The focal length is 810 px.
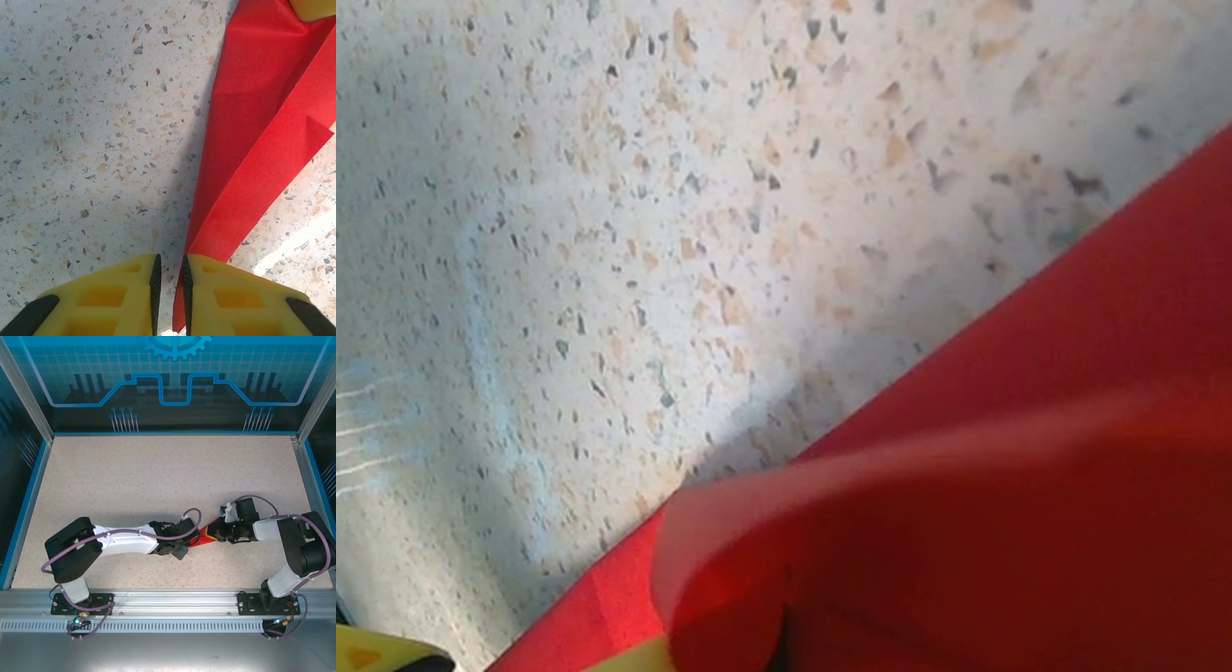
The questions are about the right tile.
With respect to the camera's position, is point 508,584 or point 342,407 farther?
point 342,407

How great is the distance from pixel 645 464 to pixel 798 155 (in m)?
0.058

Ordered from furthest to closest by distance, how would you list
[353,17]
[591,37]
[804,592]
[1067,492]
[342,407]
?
1. [342,407]
2. [353,17]
3. [591,37]
4. [804,592]
5. [1067,492]

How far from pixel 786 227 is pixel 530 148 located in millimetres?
61

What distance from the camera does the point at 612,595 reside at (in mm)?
116

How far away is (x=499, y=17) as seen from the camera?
0.121m

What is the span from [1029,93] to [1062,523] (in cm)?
3.2

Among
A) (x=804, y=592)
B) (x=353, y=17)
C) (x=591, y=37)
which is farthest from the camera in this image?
(x=353, y=17)

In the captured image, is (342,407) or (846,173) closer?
(846,173)

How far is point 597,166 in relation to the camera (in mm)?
108

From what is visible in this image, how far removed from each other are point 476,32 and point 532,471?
0.266ft

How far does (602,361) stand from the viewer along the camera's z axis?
0.120 metres

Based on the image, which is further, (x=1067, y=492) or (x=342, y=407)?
(x=342, y=407)

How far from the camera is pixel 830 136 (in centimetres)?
7.3

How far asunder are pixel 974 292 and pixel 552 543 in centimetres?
11.9

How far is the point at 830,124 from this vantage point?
0.073 metres

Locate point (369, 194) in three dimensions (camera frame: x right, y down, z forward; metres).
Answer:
(-0.107, -0.037, 0.206)

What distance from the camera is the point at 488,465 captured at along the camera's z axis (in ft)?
0.586

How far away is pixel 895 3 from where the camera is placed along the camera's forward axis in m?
0.064

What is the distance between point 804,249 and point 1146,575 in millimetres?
41

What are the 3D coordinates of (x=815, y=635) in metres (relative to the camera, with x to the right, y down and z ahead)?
(0.003, 0.030, 0.079)

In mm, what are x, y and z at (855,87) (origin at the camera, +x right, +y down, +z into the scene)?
(6, -21, 70)

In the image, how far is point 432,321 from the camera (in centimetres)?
18.8
